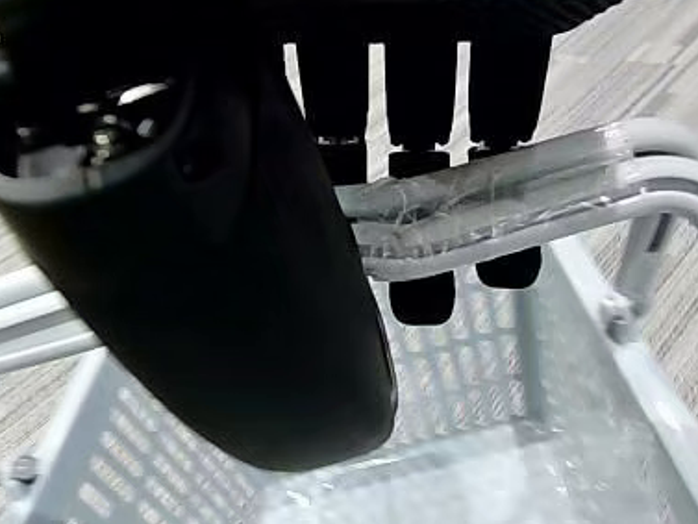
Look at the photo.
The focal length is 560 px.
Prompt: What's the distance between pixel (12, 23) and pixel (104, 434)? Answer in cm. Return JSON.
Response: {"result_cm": 26.3}

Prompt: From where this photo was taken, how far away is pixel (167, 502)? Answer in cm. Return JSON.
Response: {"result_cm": 31.3}

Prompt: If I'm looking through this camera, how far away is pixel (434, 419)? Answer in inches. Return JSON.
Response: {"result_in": 15.9}

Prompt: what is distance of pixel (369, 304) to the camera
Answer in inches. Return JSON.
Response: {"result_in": 3.2}

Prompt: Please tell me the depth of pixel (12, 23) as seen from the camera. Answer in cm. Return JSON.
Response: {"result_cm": 5.6}

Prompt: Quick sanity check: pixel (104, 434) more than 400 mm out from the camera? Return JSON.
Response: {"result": false}

